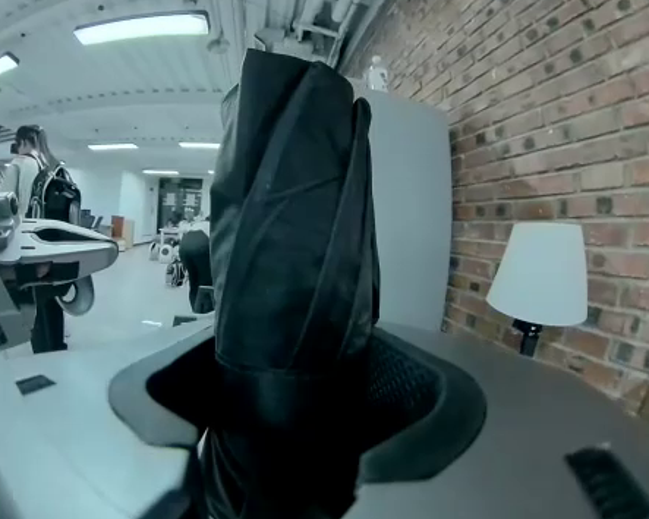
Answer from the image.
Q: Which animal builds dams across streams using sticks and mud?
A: The beaver
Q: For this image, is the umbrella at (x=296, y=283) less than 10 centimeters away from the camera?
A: yes
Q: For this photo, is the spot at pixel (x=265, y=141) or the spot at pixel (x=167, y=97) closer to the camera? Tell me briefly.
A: The spot at pixel (x=265, y=141), it seems.
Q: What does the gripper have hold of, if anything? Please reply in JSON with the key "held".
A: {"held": "a folded black fabric object that looks like an umbrella"}
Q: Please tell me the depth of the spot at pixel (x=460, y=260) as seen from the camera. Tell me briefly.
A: It's roughly 72.6 centimeters from the lens.
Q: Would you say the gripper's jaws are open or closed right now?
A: Closed around an object
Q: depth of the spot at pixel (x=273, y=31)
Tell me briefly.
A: 121.9 centimeters.
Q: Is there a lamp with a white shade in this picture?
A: Yes, a lamp with a white shade stands in front of the brick wall.
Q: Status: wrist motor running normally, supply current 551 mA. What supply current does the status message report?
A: 551 mA
